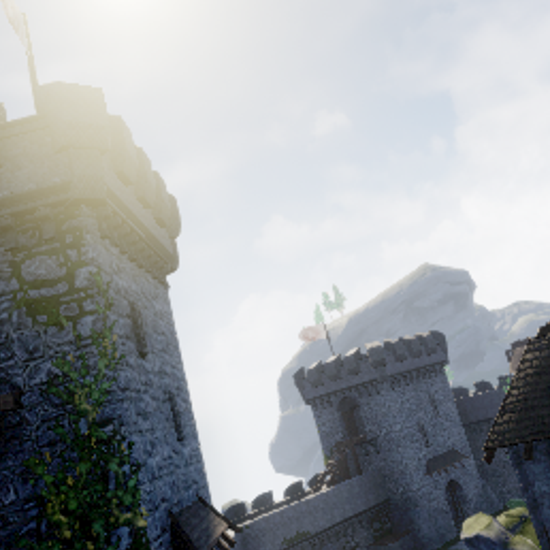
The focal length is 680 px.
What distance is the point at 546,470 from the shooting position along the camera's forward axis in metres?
23.9

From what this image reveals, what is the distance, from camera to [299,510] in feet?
184

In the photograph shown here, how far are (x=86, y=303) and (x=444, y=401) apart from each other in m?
55.2

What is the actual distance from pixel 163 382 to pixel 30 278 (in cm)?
624

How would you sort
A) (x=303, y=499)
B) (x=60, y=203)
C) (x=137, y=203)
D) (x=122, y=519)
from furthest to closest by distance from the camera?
(x=303, y=499), (x=137, y=203), (x=60, y=203), (x=122, y=519)

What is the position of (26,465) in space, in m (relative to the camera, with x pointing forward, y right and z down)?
(16.93, -5.77, 4.34)

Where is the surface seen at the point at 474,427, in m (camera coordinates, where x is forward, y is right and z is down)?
(71.82, 20.61, 15.25)

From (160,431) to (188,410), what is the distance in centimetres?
518

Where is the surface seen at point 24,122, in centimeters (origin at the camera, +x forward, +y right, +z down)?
(1829, -672, -418)

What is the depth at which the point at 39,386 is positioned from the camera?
57.1ft

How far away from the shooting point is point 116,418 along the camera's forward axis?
1722cm

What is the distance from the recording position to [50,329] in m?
17.6

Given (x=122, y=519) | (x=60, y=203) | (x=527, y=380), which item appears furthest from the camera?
(x=527, y=380)

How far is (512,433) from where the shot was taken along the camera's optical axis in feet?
80.6

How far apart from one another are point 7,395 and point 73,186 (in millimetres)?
5276

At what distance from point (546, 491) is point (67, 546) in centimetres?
1578

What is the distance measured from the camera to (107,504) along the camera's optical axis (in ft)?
54.9

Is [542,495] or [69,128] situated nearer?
[69,128]

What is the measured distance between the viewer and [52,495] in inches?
662

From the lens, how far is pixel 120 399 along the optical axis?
1741 centimetres

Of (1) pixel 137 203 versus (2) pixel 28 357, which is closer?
(2) pixel 28 357

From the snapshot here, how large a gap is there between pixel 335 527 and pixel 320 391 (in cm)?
1332

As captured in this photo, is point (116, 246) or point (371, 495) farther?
point (371, 495)
